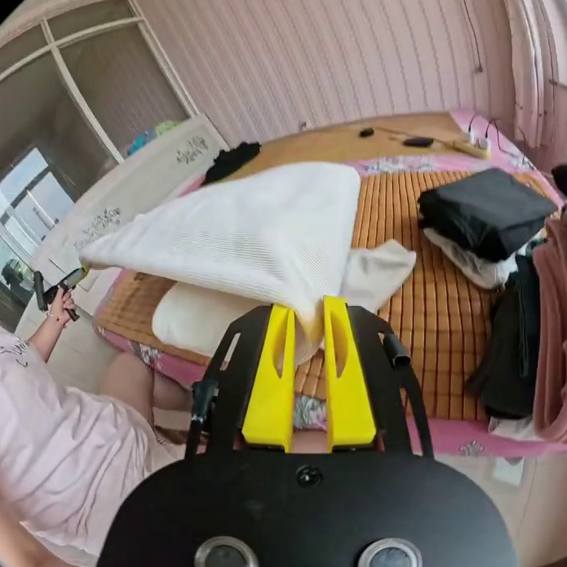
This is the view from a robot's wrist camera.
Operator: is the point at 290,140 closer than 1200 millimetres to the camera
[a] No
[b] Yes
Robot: a
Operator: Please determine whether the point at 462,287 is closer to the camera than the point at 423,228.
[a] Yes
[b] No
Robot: a
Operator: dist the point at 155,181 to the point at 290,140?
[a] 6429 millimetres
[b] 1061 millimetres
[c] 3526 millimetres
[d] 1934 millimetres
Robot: b
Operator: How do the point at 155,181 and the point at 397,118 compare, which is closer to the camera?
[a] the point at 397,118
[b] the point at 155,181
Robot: a
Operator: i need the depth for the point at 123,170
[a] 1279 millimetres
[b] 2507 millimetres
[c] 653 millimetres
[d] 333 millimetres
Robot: a
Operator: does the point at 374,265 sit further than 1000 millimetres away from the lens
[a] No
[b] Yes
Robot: a
